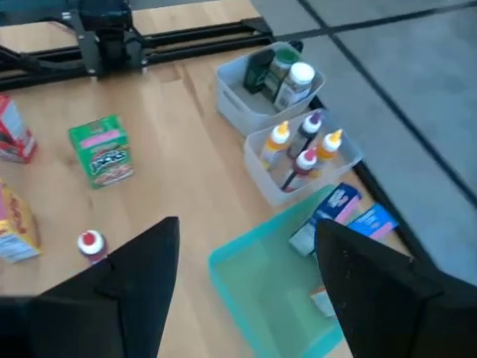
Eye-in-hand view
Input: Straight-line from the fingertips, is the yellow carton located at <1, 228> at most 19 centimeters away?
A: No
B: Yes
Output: A
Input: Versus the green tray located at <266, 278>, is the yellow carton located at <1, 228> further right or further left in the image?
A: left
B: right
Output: A
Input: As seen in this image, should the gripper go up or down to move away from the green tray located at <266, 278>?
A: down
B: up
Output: B
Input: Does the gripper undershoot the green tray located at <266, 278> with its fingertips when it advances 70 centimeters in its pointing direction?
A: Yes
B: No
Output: B
